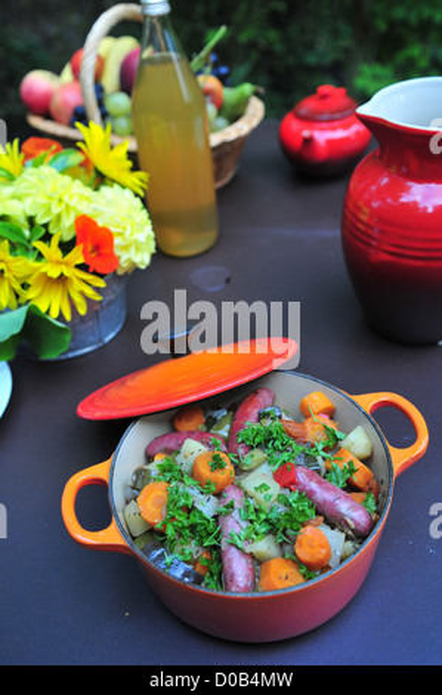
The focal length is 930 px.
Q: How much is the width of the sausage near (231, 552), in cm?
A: Something like 2.4 centimetres.
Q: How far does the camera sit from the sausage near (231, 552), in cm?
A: Estimated at 77.1 centimetres.
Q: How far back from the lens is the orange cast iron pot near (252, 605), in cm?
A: That's 73.9 centimetres.
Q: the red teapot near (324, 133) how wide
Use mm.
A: That'd be about 125 millimetres.
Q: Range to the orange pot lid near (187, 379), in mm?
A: It's 887 millimetres away.
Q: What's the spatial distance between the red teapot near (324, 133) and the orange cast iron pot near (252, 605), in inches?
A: Best guess: 28.3 inches.
